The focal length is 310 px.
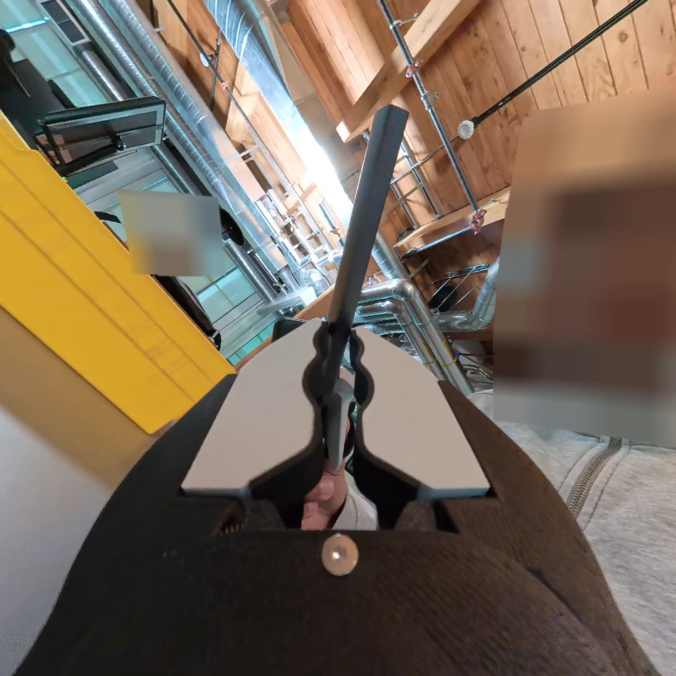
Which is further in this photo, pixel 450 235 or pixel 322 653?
pixel 450 235

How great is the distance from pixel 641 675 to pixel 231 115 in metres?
5.32

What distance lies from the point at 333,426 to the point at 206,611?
144mm

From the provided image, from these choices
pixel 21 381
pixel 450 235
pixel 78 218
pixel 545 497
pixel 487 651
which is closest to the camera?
pixel 487 651

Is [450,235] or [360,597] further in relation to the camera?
[450,235]

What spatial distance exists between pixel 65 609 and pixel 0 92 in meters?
3.73

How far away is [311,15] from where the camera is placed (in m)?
2.84

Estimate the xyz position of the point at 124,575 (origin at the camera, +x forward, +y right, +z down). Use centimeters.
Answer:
(5.1, -3.5, 4.0)

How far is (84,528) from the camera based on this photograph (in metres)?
0.14

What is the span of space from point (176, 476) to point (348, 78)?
383.2 centimetres

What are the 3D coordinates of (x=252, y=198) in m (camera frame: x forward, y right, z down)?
(4.632, -1.264, -2.070)

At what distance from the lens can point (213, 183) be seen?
16.437 feet

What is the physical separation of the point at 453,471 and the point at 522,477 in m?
0.01

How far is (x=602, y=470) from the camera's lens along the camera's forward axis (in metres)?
0.24

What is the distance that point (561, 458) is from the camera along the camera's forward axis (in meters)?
0.26

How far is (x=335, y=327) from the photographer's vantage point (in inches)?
5.23

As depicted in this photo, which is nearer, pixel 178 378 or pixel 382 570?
pixel 382 570

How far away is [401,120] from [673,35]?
2.60 metres

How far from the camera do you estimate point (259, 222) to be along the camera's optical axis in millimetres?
4946

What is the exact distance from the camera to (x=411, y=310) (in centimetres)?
284.5

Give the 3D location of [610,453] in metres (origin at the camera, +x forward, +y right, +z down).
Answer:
(0.248, 0.229, 0.097)

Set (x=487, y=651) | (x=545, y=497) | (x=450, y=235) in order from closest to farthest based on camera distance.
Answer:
(x=487, y=651) < (x=545, y=497) < (x=450, y=235)

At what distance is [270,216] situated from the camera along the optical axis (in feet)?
15.44
